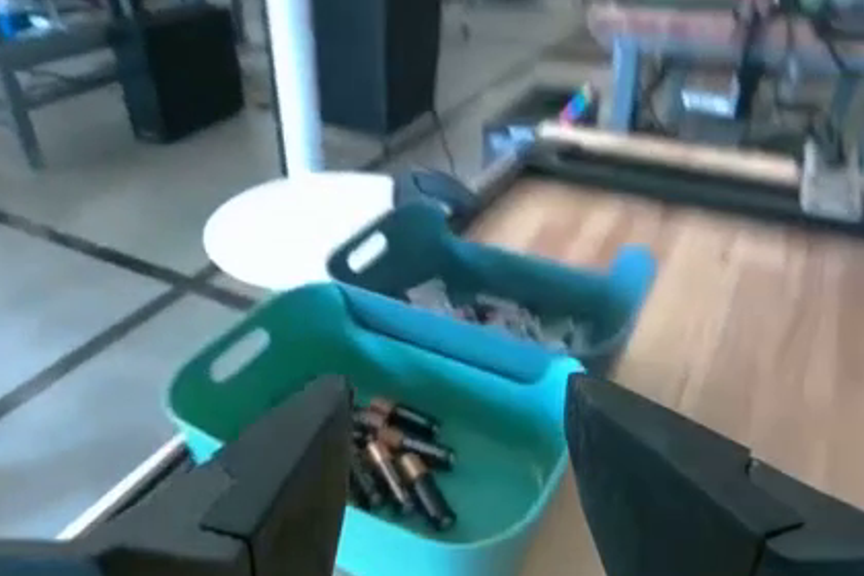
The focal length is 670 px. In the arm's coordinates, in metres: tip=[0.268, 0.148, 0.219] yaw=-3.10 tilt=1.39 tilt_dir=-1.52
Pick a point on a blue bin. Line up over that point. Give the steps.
Blue bin: at (317, 332)
Where the gripper would land: below the image
Error right in the image ~ -0.079 m
Error up in the image ~ 0.274 m
Image right, in the arm's axes = (cos(yaw), sin(yaw)) = (cos(-3.10), sin(-3.10)) = (-0.999, -0.042)
Image up, in the arm's axes = (-sin(yaw), cos(yaw)) = (0.042, -0.999)
Move = error right * image right + error up * image up = -0.079 * (-0.999, -0.042) + 0.274 * (0.042, -0.999) = (0.090, -0.270) m
Target = tip + move = (0.268, 0.148) + (0.090, -0.270) = (0.358, -0.122) m
Distance to move = sqrt(0.090**2 + (-0.270)**2) = 0.285 m
Lined up before the move (within 0.02 m)? 0.285 >= 0.02, so no
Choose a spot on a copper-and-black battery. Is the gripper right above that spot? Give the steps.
Copper-and-black battery: at (433, 502)
Where the gripper would land: below the image
Error right in the image ~ -0.009 m
Error up in the image ~ 0.173 m
Image right, in the arm's axes = (cos(yaw), sin(yaw)) = (cos(-3.10), sin(-3.10)) = (-0.999, -0.042)
Image up, in the arm's axes = (-sin(yaw), cos(yaw)) = (0.042, -0.999)
Move = error right * image right + error up * image up = -0.009 * (-0.999, -0.042) + 0.173 * (0.042, -0.999) = (0.016, -0.172) m
Target = tip + move = (0.268, 0.148) + (0.016, -0.172) = (0.284, -0.024) m
Distance to move = sqrt(0.016**2 + (-0.172)**2) = 0.173 m
Lined up (within 0.02 m)? 0.173 >= 0.02, so no
